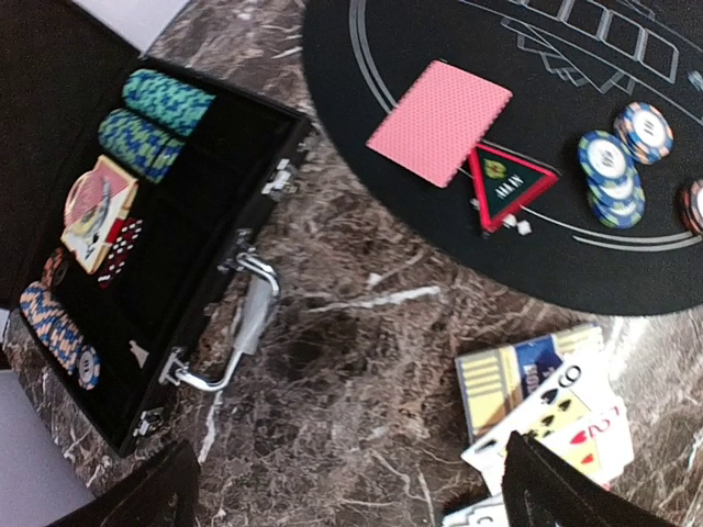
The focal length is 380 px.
[INFO] the spot at (467, 276)/the spot at (138, 256) closer to camera: the spot at (467, 276)
[INFO] the spot at (261, 503)/the spot at (607, 485) closer to camera: the spot at (607, 485)
[INFO] the spot at (505, 392)/the spot at (144, 47) closer to camera: the spot at (505, 392)
[INFO] the spot at (383, 63) z distance from camera: 25.6cm
[INFO] real distance the spot at (261, 503) to the spot at (144, 47): 47.4cm
